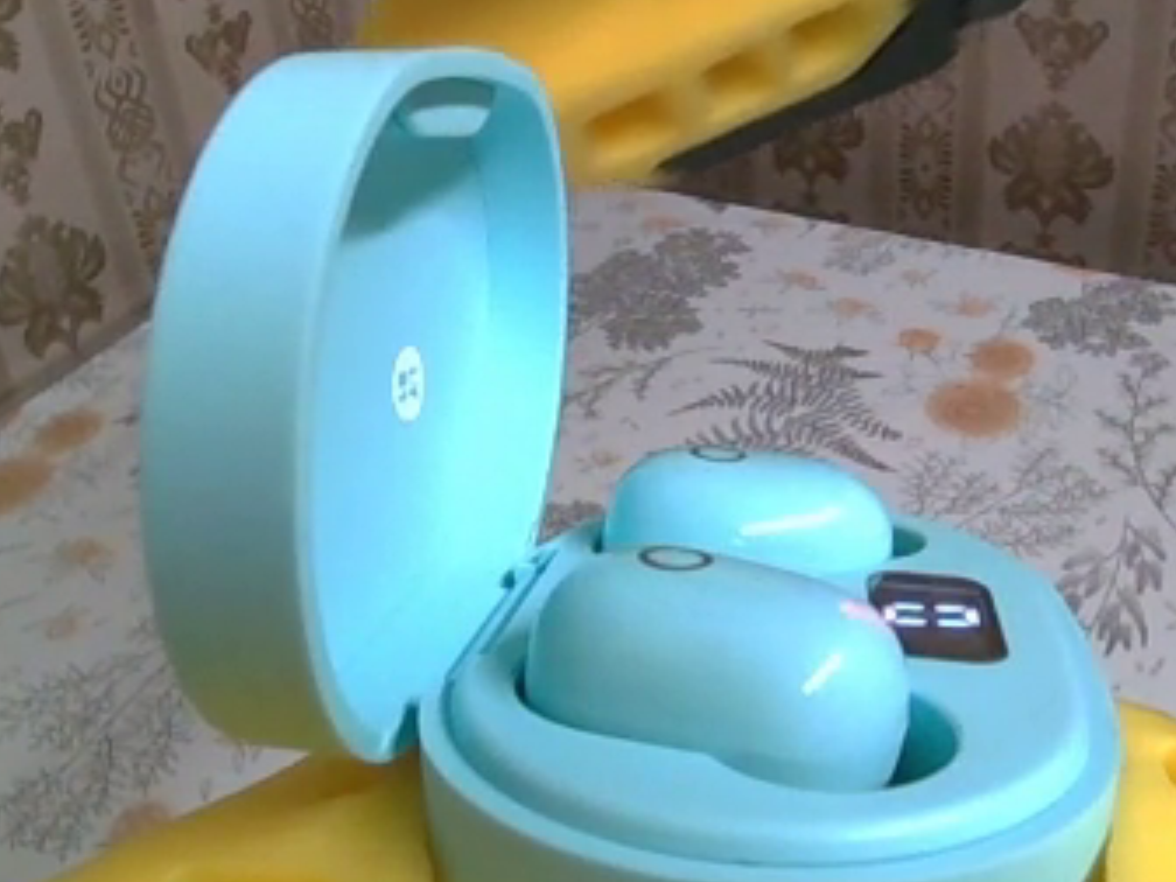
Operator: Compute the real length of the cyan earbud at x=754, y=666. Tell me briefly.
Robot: close to 20mm
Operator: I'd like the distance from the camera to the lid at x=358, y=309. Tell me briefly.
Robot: About 82mm from the camera.
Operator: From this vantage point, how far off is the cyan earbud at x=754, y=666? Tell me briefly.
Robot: The camera is 66mm from the cyan earbud at x=754, y=666.
